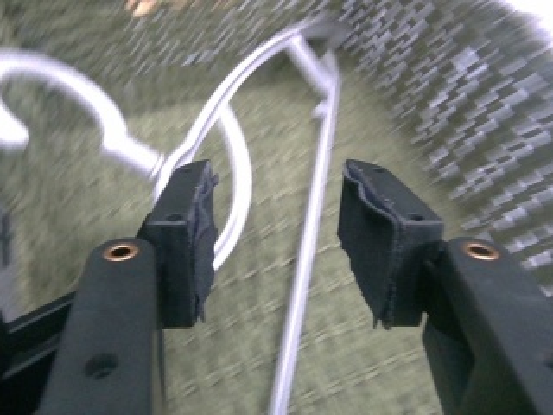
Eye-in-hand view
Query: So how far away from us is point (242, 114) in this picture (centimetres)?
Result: About 28.6 cm
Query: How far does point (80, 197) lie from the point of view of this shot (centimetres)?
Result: About 23.6 cm
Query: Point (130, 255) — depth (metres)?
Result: About 0.076 m
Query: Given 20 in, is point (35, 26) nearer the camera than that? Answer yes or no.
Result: Yes
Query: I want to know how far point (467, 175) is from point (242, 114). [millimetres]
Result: About 161 mm
